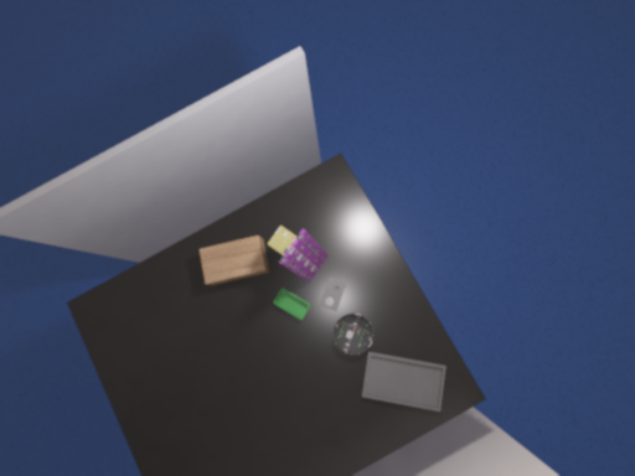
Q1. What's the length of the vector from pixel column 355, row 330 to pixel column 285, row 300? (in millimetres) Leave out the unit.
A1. 190

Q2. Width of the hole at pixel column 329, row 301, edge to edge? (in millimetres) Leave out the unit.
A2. 23

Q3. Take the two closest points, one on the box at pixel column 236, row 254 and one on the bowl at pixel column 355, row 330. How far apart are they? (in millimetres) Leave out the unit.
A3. 212

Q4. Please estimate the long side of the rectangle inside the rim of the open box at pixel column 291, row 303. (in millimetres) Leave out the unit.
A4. 78

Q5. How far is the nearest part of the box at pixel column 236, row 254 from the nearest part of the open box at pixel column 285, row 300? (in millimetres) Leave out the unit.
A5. 55

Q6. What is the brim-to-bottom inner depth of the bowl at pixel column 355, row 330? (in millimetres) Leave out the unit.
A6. 26

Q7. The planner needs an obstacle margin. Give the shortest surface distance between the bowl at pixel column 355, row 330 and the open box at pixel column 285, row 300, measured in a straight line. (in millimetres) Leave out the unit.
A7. 77

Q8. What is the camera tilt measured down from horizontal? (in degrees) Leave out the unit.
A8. 81

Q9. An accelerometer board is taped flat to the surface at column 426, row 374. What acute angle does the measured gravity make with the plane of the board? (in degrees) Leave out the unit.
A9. 90

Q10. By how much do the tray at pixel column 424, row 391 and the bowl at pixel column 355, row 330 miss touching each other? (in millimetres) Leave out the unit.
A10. 14

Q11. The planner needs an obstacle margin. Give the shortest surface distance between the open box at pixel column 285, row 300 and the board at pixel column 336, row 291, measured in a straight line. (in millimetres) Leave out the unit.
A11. 23

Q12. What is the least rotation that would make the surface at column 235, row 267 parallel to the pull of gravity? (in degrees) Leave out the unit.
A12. 90

